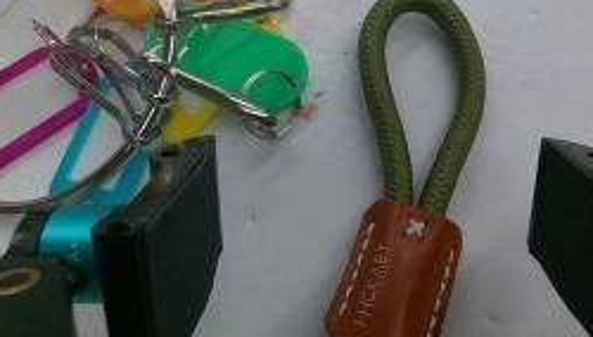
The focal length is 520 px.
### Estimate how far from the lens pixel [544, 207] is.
~92 mm

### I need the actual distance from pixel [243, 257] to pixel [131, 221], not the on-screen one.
~60 mm

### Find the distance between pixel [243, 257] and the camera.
~127 mm

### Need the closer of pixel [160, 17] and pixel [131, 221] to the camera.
pixel [131, 221]

